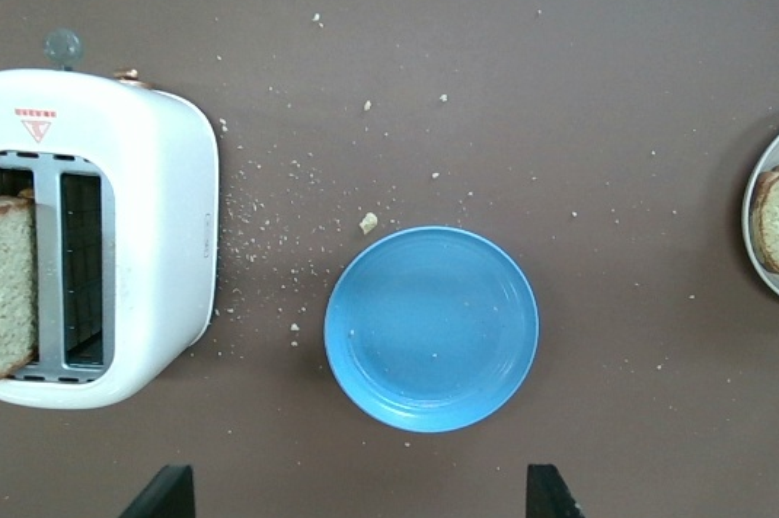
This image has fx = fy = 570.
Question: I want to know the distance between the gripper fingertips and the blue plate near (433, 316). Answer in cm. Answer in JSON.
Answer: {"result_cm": 37.5}

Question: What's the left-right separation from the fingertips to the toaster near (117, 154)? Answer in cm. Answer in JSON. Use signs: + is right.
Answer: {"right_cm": -16.4}

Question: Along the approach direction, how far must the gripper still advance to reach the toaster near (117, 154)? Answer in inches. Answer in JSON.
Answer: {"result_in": 7.6}

